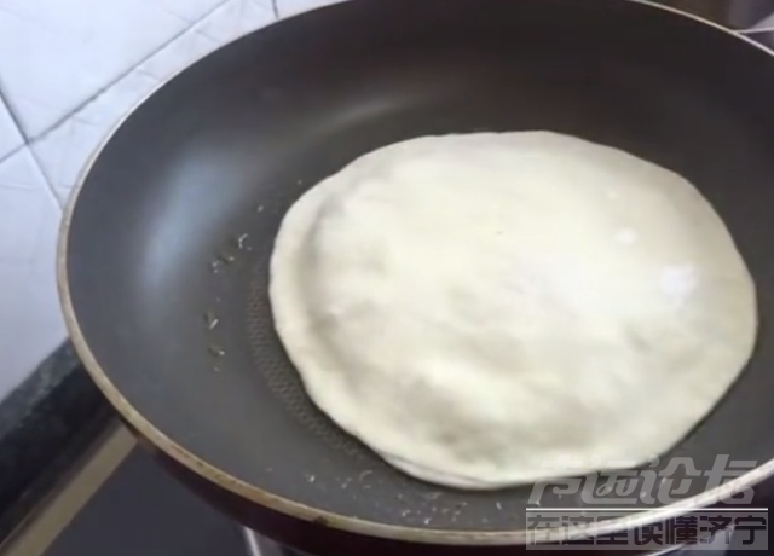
The estimated width of the raw flatbread dough at x=509, y=306 is 7 inches.
The distance between the lens and the raw flatbread dough at x=509, y=306 is 21 inches.
